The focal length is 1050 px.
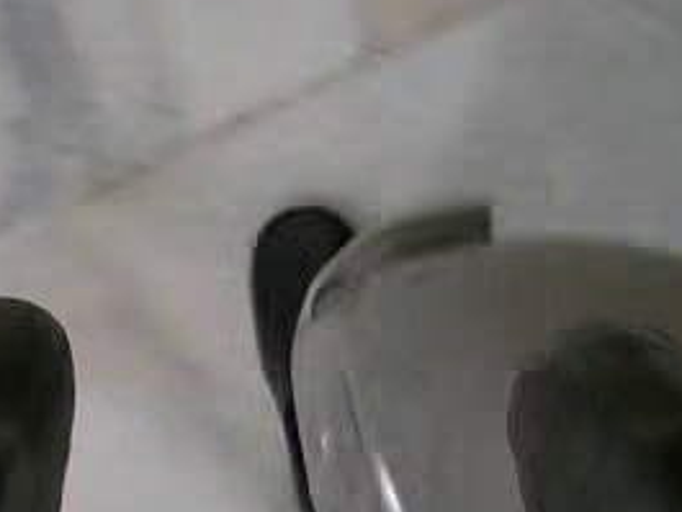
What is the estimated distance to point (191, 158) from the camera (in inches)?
23.46

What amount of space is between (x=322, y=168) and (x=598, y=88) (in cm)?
15.8

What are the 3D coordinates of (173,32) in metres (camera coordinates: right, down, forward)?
(-0.094, -0.125, 0.590)

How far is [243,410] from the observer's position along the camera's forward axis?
611 millimetres

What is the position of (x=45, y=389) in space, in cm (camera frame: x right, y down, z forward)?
(-2.7, 1.2, 9.3)

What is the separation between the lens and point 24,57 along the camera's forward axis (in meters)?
0.587

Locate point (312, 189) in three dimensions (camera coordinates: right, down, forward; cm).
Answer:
(-1.6, -3.7, 60.1)

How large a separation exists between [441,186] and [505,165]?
0.037 metres

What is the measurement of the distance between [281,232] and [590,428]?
506 mm

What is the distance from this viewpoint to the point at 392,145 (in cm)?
60.1

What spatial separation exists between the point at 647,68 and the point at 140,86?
28.2 cm

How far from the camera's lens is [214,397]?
0.609m

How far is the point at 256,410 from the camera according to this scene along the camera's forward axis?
61.1cm

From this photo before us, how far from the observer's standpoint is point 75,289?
599 millimetres

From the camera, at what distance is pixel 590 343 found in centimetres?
9.9

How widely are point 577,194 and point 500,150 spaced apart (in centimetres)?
5.0

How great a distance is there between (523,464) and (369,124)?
1.653 ft

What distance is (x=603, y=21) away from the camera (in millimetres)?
601
